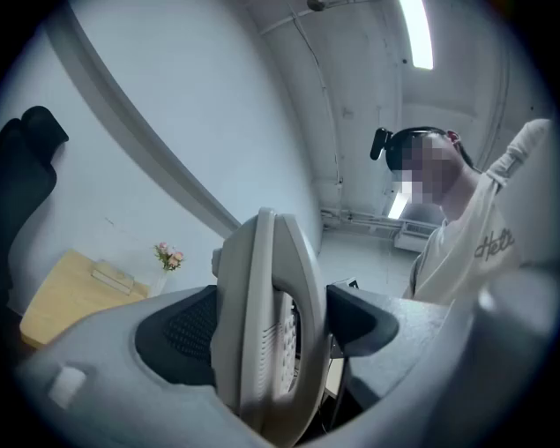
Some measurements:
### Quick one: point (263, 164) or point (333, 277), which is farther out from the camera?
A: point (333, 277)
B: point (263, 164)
A

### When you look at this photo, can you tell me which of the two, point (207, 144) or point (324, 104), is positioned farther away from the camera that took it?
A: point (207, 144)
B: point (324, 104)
B

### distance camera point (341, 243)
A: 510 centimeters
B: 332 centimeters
B

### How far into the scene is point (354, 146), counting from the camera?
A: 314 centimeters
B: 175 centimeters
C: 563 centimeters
B

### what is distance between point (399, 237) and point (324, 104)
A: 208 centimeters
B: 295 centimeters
B

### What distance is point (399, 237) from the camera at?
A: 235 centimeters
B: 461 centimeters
A

